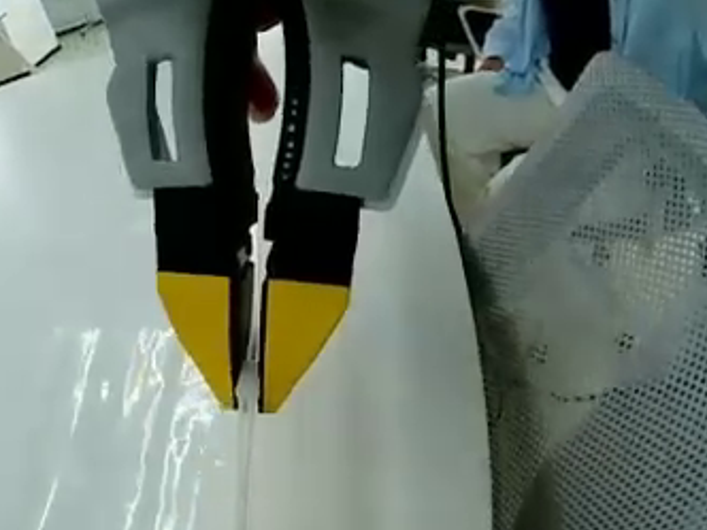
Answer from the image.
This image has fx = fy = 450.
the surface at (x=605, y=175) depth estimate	21.7cm
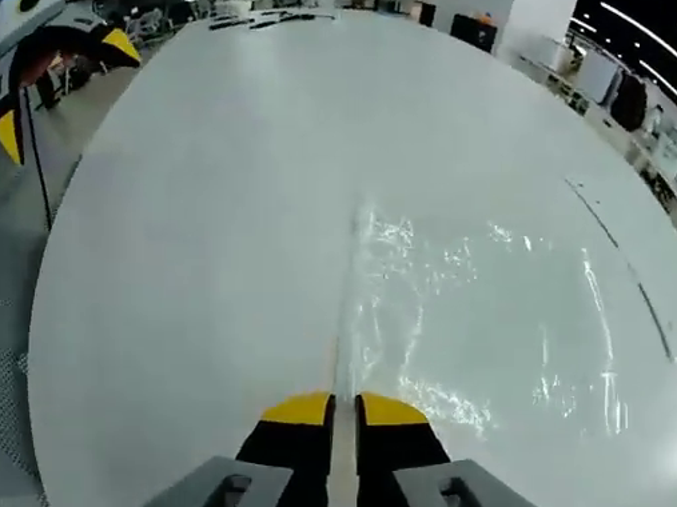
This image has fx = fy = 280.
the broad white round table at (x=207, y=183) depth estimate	19.1cm
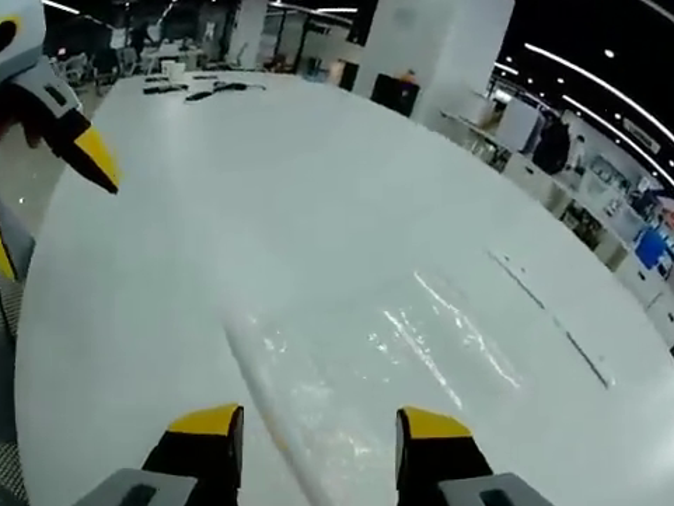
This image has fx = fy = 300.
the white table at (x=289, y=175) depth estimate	42.0cm
